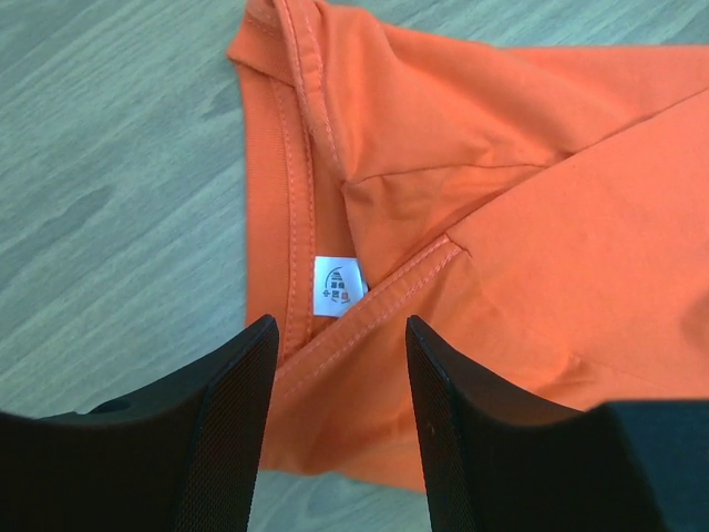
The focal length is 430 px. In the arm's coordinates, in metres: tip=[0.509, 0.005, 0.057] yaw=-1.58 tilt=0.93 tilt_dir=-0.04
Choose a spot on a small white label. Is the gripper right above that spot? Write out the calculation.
Small white label: pixel (338, 287)
Spot straight below the gripper: (340, 315)
Offset right in the picture ≈ -0.001 m
Offset up in the picture ≈ 0.011 m
Picture right, in the arm's axes = (cos(yaw), sin(yaw)) = (cos(-1.58), sin(-1.58)) = (-0.009, -1.000)
Picture up, in the arm's axes = (-sin(yaw), cos(yaw)) = (1.000, -0.009)
Move = offset right · picture right + offset up · picture up = -0.001 · (-0.009, -1.000) + 0.011 · (1.000, -0.009) = (0.011, 0.001) m
New position = tip + move = (0.509, 0.005) + (0.011, 0.001) = (0.520, 0.006) m
Length of the move = √(0.011² + 0.001²) = 0.011 m
Lined up (within 0.02 m)? 0.011 < 0.02, so yes
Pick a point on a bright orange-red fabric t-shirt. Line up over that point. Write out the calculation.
Bright orange-red fabric t-shirt: pixel (515, 194)
Spot straight below the gripper: (340, 315)
Offset right in the picture ≈ 0.072 m
Offset up in the picture ≈ 0.049 m
Picture right, in the arm's axes = (cos(yaw), sin(yaw)) = (cos(-1.58), sin(-1.58)) = (-0.009, -1.000)
Picture up, in the arm's axes = (-sin(yaw), cos(yaw)) = (1.000, -0.009)
Move = offset right · picture right + offset up · picture up = 0.072 · (-0.009, -1.000) + 0.049 · (1.000, -0.009) = (0.048, -0.072) m
New position = tip + move = (0.509, 0.005) + (0.048, -0.072) = (0.557, -0.067) m
Length of the move = √(0.048² + (-0.072)²) = 0.087 m
Lined up to begin with (within 0.02 m)? 0.087 ≥ 0.02, so no
